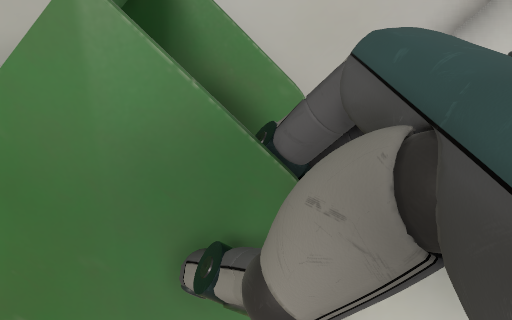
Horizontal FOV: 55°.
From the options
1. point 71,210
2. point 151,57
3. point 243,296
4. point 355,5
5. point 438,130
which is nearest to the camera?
point 438,130

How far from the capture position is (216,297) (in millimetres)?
142

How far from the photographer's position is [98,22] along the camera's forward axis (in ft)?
0.453

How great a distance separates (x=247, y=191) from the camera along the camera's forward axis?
0.519 feet

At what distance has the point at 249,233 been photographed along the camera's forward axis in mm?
165

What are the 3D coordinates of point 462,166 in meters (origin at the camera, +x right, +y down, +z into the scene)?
(0.030, 0.001, 0.072)

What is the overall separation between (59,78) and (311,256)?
0.097m

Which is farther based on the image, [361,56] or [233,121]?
[233,121]

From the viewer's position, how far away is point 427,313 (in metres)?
0.358

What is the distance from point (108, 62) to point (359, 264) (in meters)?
0.095

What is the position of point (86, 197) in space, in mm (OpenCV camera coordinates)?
(-57, 13, 164)

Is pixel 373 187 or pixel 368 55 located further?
pixel 368 55

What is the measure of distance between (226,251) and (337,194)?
6.2cm

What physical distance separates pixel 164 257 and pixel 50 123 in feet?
0.194

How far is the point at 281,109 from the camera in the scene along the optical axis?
0.242 m

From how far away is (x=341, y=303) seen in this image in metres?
0.098

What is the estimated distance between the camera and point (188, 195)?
6.33 inches

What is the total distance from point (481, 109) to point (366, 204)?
0.079 feet

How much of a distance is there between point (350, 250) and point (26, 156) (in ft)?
0.384

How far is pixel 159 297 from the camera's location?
181 millimetres

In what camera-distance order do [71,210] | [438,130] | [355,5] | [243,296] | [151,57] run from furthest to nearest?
1. [355,5]
2. [71,210]
3. [151,57]
4. [243,296]
5. [438,130]

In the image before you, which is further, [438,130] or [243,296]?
[243,296]

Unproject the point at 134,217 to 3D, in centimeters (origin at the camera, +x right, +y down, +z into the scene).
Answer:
(-4.1, 1.9, 16.6)
